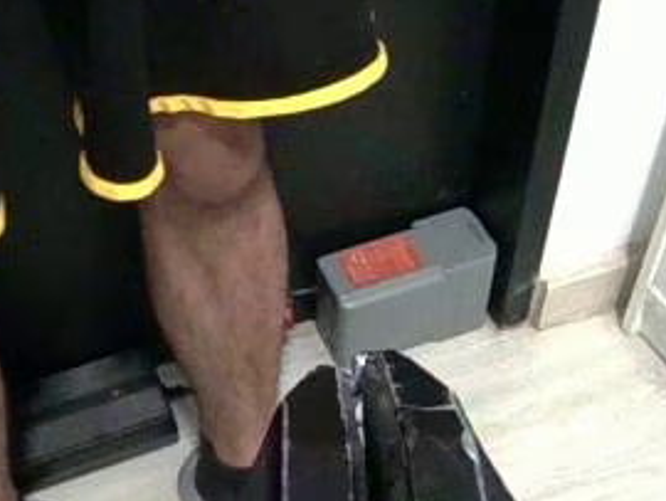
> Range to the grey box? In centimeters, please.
99.3cm
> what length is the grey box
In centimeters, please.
18.9cm
